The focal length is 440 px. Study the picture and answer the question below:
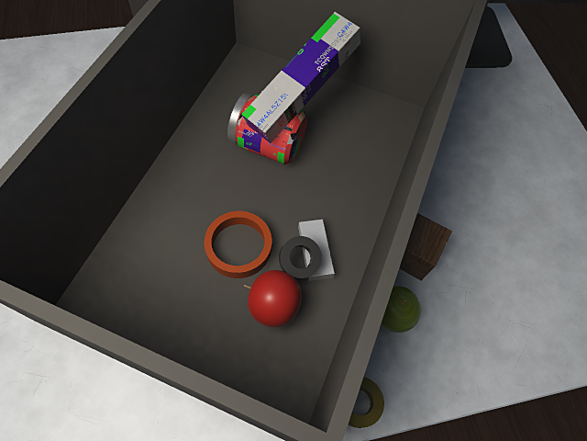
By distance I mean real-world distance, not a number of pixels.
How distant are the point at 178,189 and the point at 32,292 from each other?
246 mm

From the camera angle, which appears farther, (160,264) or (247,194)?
(247,194)

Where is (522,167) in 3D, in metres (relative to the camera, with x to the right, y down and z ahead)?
(0.385, -0.089, 0.747)

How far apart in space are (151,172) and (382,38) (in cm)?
42.6

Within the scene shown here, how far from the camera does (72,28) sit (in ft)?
6.168

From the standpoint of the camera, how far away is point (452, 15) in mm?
629

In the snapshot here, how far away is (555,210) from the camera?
0.713 metres

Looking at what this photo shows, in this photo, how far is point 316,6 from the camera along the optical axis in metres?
0.704

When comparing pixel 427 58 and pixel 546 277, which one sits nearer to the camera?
pixel 546 277

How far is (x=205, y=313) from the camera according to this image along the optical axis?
60.2 cm

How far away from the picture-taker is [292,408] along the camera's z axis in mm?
555

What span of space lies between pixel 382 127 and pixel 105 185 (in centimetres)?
45.7

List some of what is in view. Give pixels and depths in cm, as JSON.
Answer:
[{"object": "block", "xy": [424, 247], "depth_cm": 60.1}, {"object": "box", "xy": [303, 77], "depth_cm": 61.8}]

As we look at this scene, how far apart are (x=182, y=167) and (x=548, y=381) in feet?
1.995

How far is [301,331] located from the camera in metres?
0.599

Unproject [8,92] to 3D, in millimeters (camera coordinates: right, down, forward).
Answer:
(-494, -222, 756)

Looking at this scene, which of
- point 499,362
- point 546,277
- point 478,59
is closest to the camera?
point 499,362

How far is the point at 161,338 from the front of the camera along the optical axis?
58.3cm
